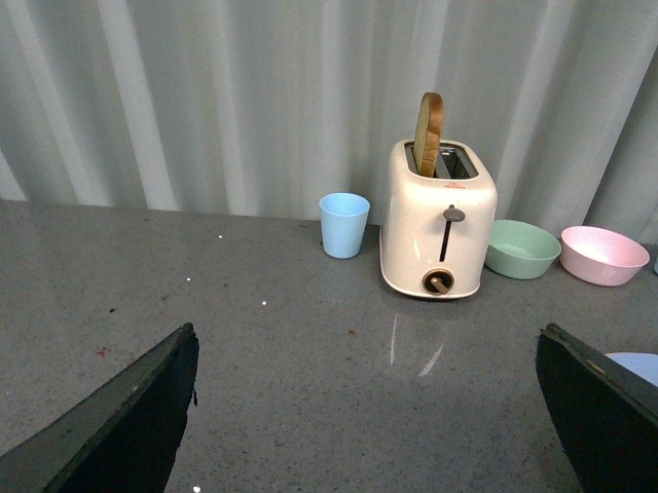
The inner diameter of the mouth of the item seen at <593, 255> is 4.4 inches.
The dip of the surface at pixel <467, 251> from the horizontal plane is 89 deg.
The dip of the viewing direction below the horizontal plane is 31 deg.
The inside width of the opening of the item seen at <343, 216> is 2.8 inches.
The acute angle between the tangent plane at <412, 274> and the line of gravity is 0 deg.
